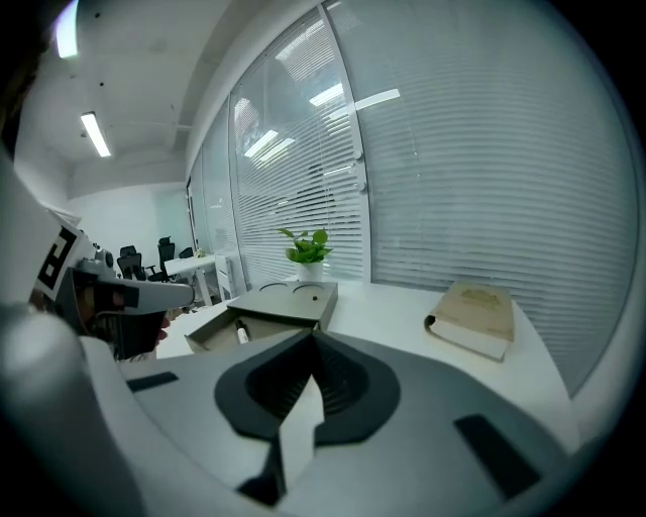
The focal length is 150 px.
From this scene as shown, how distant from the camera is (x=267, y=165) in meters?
0.767

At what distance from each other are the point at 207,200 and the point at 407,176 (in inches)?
83.54

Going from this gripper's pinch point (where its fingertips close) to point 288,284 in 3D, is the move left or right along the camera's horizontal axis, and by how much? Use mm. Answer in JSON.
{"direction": "left", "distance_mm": 79}

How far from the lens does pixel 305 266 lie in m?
0.491

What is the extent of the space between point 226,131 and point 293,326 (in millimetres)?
1642

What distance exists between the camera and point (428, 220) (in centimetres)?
37.9

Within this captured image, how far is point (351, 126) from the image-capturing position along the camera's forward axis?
16.96 inches

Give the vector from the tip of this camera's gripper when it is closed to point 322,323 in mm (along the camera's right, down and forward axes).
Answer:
(18, 72, 168)

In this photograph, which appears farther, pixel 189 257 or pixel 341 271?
pixel 189 257

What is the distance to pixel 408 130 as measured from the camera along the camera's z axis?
0.338 meters

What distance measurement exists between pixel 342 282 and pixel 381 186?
0.362 m

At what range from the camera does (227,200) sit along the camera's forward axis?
1.170m

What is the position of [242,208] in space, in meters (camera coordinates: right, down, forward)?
(-0.557, -0.375, 1.049)

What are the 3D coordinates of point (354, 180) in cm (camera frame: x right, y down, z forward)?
(13.4, -27.4, 48.9)

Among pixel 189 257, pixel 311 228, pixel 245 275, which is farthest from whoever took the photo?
pixel 189 257

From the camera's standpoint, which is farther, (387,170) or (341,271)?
(341,271)

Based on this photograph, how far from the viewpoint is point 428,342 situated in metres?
0.216

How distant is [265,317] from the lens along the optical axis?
1.139ft

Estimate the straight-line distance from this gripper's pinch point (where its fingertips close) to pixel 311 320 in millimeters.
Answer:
171

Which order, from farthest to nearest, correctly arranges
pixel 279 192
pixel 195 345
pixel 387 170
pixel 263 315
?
pixel 279 192, pixel 387 170, pixel 263 315, pixel 195 345

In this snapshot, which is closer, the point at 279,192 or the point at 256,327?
the point at 256,327

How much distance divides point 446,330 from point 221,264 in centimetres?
114.2

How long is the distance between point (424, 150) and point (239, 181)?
1160mm

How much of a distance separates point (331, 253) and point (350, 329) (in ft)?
1.216

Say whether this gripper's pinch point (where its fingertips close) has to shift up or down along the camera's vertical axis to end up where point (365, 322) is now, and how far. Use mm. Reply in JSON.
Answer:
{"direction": "down", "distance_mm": 89}

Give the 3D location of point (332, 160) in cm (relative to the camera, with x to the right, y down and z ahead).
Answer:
(6.1, -37.8, 52.2)

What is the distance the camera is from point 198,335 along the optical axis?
24.7cm
